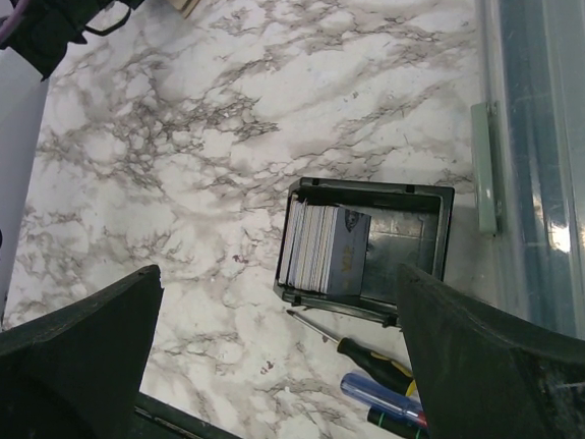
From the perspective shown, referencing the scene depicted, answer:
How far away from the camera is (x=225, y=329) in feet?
1.649

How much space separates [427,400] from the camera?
114mm

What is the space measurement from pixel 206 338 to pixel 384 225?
27.2 centimetres

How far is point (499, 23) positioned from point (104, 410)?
0.790ft

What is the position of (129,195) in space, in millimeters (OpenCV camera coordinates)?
(-254, -38, 621)

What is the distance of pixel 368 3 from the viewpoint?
0.468 meters

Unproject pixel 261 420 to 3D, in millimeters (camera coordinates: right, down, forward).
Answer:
(-36, 233, 462)

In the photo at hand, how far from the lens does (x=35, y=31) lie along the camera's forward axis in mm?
458

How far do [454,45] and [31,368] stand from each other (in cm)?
45.4

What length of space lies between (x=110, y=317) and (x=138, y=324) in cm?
2.0

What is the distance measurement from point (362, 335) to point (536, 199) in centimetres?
27.3

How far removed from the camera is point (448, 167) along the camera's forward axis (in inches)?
15.78

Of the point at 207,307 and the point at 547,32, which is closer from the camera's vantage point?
the point at 547,32

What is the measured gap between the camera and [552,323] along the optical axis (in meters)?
0.173

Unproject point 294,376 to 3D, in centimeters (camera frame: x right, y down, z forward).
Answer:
(0.2, 17.7, 45.0)

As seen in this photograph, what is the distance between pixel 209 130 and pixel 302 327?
0.297 metres

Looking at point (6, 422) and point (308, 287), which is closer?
point (6, 422)

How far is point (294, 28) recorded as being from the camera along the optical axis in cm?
51.4

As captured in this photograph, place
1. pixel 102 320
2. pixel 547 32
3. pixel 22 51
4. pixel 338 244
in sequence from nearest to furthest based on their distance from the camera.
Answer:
pixel 102 320 < pixel 547 32 < pixel 338 244 < pixel 22 51

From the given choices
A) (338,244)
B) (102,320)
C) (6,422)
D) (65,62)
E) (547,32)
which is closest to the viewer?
(6,422)

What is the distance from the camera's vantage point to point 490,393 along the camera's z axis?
77 millimetres

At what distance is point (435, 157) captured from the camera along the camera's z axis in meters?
0.407

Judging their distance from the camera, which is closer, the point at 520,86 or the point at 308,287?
the point at 520,86
